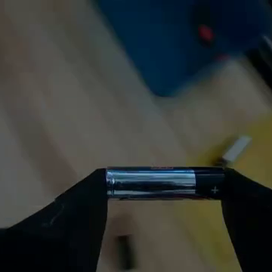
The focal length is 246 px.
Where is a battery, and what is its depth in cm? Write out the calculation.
Location: (164, 183)
Edge pixels: (107, 183), (224, 183)
Size in the image = 224 − 107 = 117 px
Actual size ≈ 4.5 cm
Distance from the camera = focal length × actual size / size in the image = 246 × 4.5 / 117 = 9.5 cm
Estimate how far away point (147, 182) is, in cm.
9.1
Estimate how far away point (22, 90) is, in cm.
26.1
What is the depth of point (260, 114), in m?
0.286
